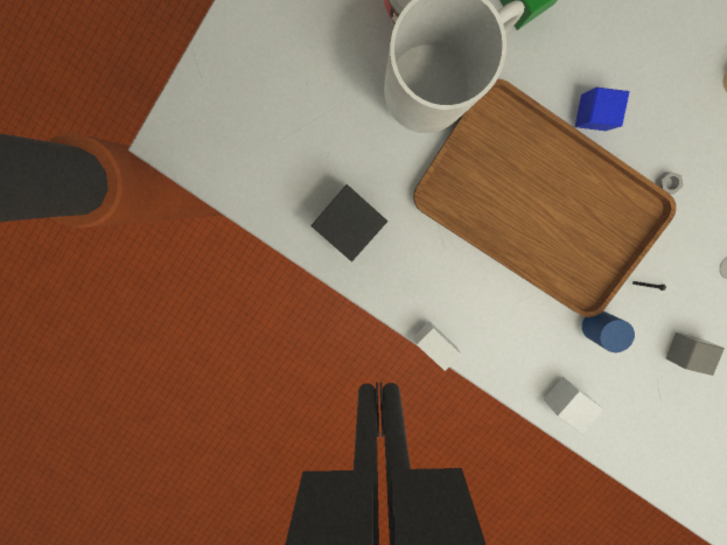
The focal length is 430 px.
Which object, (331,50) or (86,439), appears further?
(86,439)

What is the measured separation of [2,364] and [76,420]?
0.961ft

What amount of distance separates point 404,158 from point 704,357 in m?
0.356

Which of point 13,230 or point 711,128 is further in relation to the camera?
point 13,230

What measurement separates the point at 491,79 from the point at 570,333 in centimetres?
27.8

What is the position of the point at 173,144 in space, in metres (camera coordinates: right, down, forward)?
(-0.188, -0.127, 0.424)

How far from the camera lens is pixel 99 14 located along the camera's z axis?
121.5 centimetres

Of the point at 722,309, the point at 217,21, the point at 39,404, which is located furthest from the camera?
the point at 39,404

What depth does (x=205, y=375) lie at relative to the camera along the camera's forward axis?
138.9 cm

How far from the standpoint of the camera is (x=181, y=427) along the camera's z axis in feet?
4.659

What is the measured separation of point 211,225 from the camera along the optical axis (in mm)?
1310

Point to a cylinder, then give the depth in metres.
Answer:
(608,332), 0.414 metres

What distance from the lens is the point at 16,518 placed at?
1480 millimetres

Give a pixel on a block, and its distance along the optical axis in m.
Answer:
(349,223), 0.386 m

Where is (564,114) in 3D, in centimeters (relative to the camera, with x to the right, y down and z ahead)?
(19.4, -15.3, 41.7)

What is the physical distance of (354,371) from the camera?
1.384m

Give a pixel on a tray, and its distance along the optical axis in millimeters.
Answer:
(544, 200), 427 millimeters

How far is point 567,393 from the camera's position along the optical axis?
437 mm

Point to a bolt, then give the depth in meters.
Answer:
(650,285), 0.439 meters

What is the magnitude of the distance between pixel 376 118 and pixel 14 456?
175.0 centimetres

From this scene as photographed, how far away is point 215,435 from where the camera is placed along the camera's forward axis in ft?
4.672

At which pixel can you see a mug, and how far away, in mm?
(445, 57), 405 mm
